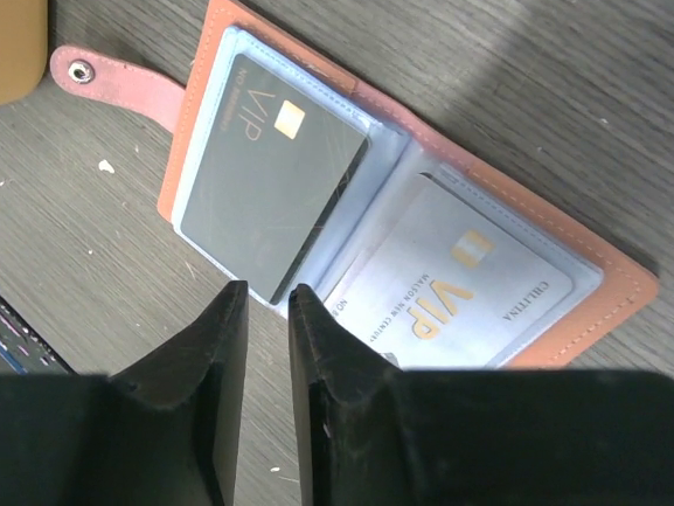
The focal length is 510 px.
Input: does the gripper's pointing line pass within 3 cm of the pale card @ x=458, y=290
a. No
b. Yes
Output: a
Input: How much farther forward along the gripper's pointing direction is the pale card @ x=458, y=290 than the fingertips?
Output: 0.5 cm.
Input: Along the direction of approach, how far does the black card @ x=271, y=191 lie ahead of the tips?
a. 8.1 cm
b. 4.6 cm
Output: b
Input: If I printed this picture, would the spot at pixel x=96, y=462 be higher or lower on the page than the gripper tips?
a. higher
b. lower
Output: b
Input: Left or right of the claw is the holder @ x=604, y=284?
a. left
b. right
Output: b
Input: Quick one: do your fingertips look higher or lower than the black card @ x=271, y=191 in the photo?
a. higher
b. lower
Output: b
